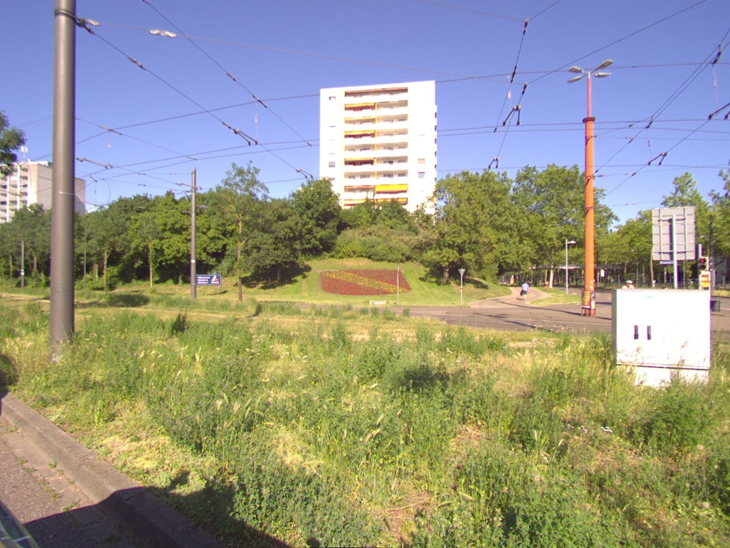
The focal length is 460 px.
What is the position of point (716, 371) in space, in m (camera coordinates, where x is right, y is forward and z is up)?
(4.80, 6.45, -1.30)

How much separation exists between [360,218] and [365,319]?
42984 millimetres

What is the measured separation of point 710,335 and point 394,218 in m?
56.6

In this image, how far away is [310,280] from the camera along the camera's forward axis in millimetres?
48547

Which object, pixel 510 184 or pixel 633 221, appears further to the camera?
pixel 510 184

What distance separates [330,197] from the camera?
54.4 meters

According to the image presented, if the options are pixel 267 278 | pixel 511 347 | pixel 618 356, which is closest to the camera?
pixel 618 356

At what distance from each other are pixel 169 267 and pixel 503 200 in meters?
52.5

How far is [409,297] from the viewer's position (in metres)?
42.6

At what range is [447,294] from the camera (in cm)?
4528

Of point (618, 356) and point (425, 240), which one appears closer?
point (618, 356)

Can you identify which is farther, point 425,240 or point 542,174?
point 542,174

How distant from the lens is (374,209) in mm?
63433

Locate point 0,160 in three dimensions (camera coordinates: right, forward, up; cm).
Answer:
(-1233, 1487, 373)

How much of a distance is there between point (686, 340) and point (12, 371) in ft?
31.0

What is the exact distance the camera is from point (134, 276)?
62.5 meters

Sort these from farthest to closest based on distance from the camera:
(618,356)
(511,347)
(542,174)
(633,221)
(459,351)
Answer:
(542,174) > (633,221) > (511,347) > (459,351) > (618,356)

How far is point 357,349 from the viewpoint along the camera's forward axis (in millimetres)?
10072

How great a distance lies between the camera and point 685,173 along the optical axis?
2197 inches

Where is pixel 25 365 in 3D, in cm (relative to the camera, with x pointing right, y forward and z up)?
(-491, 639, -128)

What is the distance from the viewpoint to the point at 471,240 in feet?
151

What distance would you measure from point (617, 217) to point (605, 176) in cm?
5463

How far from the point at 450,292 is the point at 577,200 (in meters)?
35.8
